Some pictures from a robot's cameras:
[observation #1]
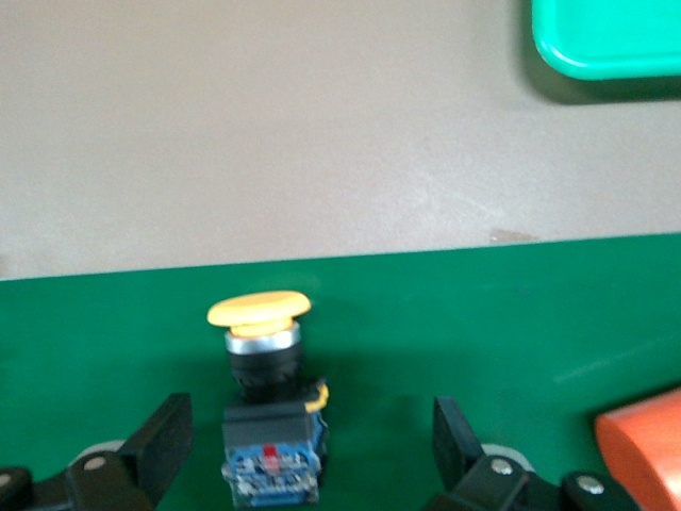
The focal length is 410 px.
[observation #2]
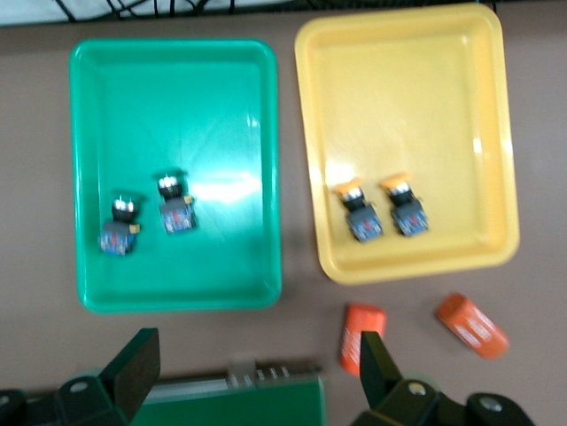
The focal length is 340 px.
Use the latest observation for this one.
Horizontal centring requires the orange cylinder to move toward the left.
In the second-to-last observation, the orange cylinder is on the right.
